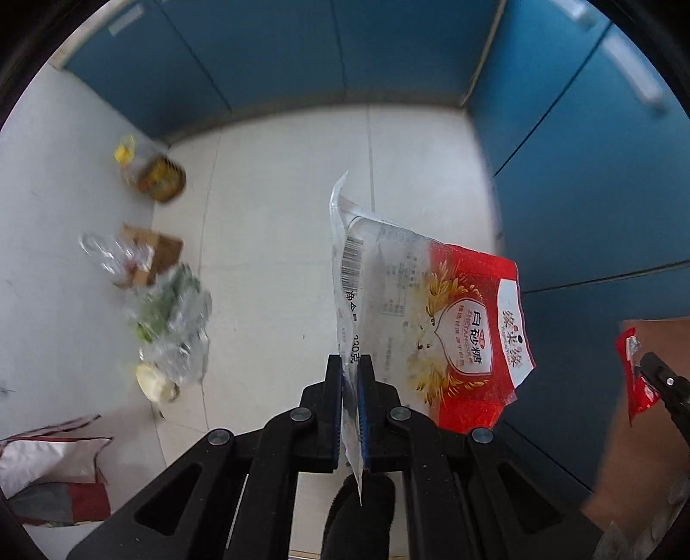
Report the depth value at the point at 229,229. Give it in inches. 31.9 inches or so.
Locate the yellow-capped oil bottle and estimate the distance from the camera (inches). 151,172, 26.3 inches
quick q: the point at 415,229 under 50 inches from the cam? True or false? True
